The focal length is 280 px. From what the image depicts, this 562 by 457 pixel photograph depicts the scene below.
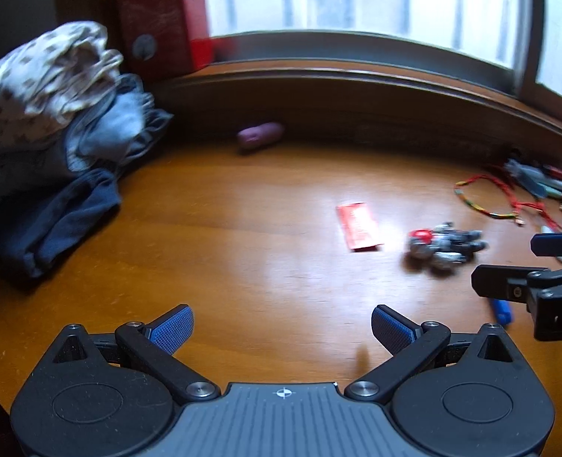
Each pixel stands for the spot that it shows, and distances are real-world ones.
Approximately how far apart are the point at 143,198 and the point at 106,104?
0.427 ft

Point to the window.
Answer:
(352, 12)

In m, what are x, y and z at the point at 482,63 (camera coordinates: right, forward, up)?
(0.352, 0.330, 0.298)

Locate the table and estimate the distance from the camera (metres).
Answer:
(277, 268), 0.212 metres

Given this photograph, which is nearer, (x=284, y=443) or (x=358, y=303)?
(x=284, y=443)

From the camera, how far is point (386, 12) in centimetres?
40.0

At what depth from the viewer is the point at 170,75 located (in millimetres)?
370

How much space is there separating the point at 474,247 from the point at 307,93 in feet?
0.87

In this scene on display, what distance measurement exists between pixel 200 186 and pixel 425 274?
0.24m

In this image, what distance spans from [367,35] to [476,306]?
1.404ft

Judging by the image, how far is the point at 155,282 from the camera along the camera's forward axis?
0.21 meters

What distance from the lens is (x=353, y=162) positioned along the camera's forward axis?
317 millimetres

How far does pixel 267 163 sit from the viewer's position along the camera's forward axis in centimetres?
32.6

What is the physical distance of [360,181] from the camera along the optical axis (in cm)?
29.0

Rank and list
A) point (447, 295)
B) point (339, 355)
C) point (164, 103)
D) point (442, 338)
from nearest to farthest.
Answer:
point (442, 338), point (339, 355), point (447, 295), point (164, 103)

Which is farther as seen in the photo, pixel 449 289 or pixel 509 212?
pixel 509 212

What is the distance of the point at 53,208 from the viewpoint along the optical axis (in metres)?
0.22

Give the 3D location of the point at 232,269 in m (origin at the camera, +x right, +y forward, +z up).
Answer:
(-0.038, 0.214, -0.031)

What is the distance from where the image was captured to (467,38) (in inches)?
14.99
